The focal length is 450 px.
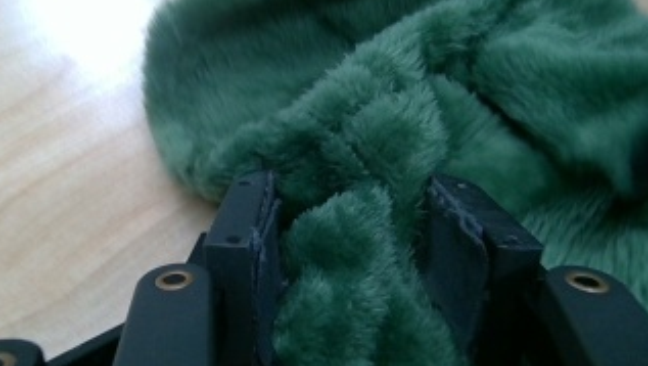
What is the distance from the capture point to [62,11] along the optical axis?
0.161m

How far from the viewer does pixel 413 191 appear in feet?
0.310

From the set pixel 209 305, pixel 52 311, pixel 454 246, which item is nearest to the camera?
pixel 209 305

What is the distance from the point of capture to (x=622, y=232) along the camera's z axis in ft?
0.311

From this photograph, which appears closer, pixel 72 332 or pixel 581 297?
pixel 581 297

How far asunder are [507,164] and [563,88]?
0.019 metres

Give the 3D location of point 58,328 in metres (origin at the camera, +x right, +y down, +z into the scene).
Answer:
(-0.063, 0.035, 0.101)

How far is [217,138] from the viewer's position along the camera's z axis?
11.3 cm

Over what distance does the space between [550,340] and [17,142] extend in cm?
14.4

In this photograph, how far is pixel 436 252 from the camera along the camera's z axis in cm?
9.0

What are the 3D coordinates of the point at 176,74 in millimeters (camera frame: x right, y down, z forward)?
(-41, -30, 123)

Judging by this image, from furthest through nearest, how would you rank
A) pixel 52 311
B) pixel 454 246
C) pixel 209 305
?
pixel 52 311, pixel 454 246, pixel 209 305

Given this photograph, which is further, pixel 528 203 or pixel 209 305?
pixel 528 203

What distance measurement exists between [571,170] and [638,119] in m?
0.015

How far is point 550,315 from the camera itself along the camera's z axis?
0.212 feet

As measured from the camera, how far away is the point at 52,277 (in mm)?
108

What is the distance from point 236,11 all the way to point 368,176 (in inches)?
2.51

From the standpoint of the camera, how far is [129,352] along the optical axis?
0.173ft

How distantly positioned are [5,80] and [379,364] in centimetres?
14.5

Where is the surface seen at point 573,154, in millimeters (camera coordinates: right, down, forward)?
(51, -6, 92)

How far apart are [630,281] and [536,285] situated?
0.113ft

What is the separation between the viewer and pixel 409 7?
12.5cm

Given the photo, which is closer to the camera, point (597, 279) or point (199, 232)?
point (597, 279)
